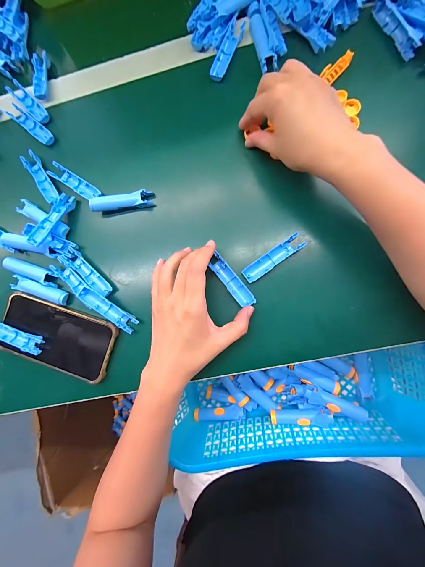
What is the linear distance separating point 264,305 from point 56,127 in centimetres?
37.5

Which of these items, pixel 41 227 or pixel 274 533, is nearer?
pixel 274 533

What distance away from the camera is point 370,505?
0.795ft

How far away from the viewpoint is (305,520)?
0.251 m

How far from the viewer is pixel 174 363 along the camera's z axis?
9.47 inches

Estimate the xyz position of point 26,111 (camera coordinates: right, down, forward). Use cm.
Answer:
(-25.7, -23.8, 32.9)

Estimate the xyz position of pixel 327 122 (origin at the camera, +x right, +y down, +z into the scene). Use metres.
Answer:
(0.099, -0.139, 0.206)

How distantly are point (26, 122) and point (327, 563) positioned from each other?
0.614 meters

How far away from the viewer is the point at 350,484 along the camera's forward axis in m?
0.266

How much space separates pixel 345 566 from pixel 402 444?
0.137 m

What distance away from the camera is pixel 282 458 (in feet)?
0.981

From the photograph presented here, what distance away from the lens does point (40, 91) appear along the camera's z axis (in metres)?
0.328

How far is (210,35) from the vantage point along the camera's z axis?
0.989 ft

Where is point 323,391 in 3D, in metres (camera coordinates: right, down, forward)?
(0.153, 0.149, 0.329)

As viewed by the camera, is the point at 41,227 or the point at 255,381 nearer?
the point at 41,227

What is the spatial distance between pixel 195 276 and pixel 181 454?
0.852 ft

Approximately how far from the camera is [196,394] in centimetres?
39.6

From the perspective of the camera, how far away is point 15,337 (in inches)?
11.51

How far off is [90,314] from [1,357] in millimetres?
142

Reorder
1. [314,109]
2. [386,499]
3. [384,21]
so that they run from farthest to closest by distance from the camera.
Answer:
[384,21] > [386,499] > [314,109]

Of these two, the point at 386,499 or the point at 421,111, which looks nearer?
the point at 386,499

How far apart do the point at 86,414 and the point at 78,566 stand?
51.7 centimetres

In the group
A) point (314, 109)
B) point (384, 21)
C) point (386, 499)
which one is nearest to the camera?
point (314, 109)
